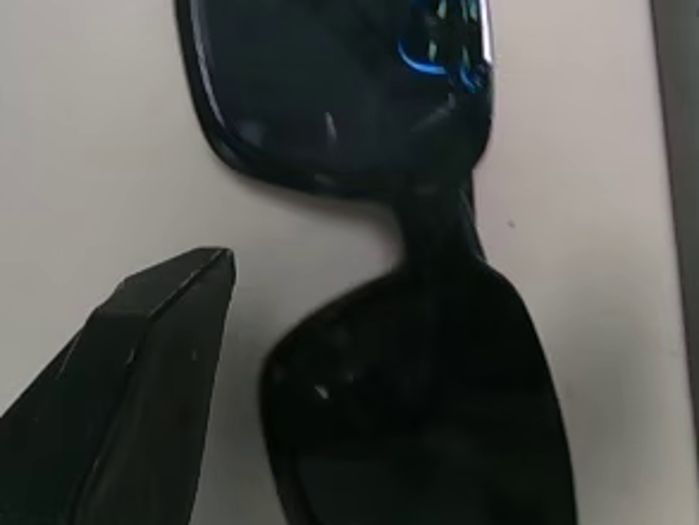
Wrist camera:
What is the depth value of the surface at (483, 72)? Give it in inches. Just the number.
6.5
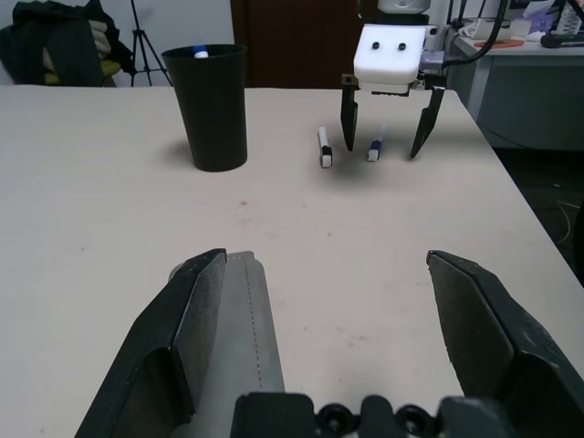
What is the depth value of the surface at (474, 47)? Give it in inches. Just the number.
47.5
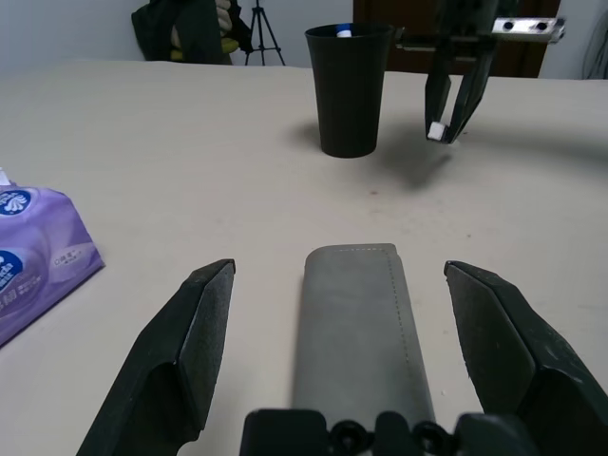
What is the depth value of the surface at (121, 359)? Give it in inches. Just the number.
8.0
